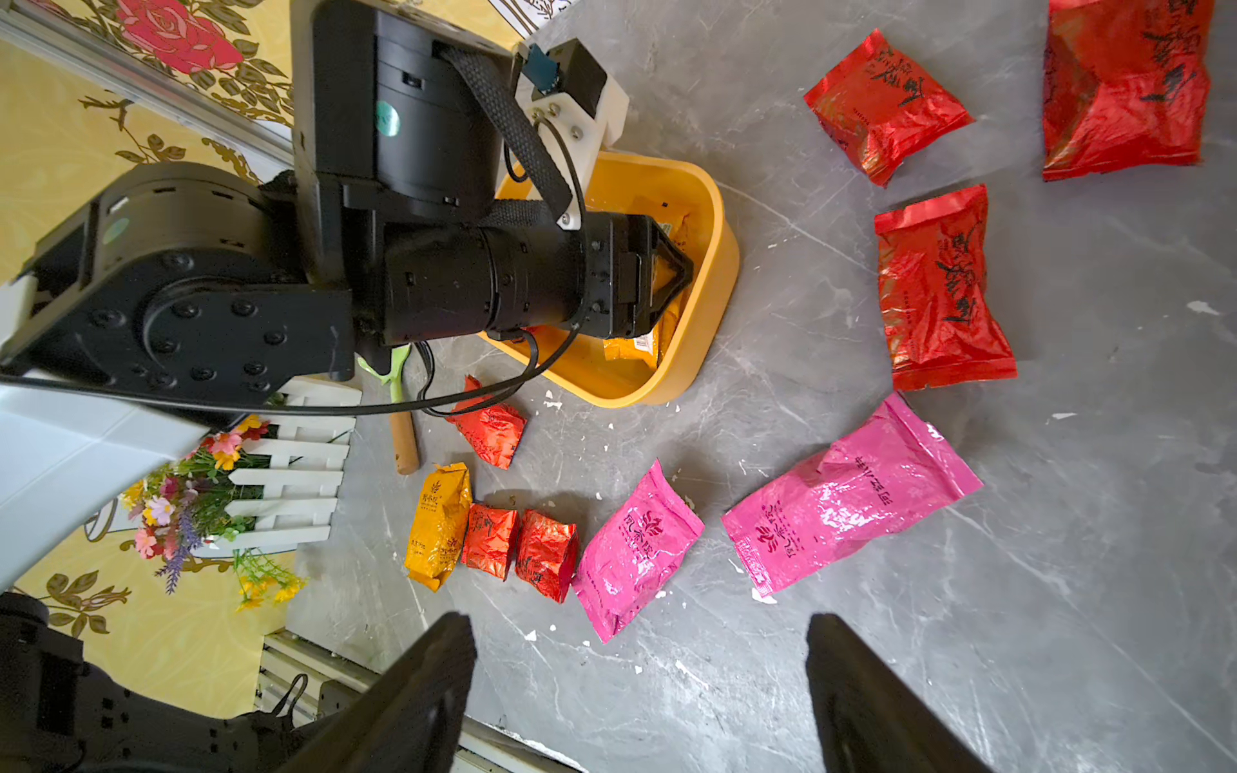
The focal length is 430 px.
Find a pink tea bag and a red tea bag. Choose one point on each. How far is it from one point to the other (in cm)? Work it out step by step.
Pink tea bag: pixel (891, 473), depth ≈ 22.0 cm
Red tea bag: pixel (882, 108), depth ≈ 26.0 cm
Difference across the image ≈ 19.7 cm
Depth difference = 26.0 − 22.0 = 4.0 cm
Distance = √(difference across the image² + depth difference²) = √(19.7² + 4.0²) = 20.1 cm
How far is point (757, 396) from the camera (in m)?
0.307
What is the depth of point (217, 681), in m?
0.626
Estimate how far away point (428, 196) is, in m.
0.174
